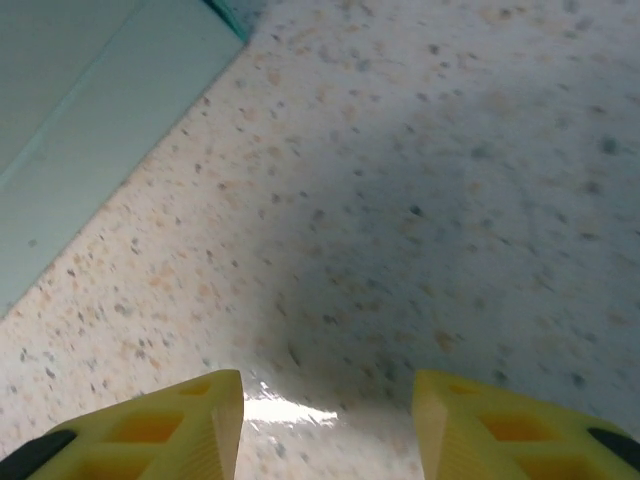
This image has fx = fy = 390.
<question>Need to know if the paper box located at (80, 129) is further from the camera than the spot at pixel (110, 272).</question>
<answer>No.</answer>
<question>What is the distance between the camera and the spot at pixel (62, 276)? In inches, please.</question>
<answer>5.0</answer>
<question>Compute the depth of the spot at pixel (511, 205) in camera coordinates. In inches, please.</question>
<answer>3.8</answer>
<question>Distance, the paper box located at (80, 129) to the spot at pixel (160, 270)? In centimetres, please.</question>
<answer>4.4</answer>
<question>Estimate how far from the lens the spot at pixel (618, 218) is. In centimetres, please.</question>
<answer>9.2</answer>
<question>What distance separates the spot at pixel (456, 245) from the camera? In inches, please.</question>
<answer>3.9</answer>
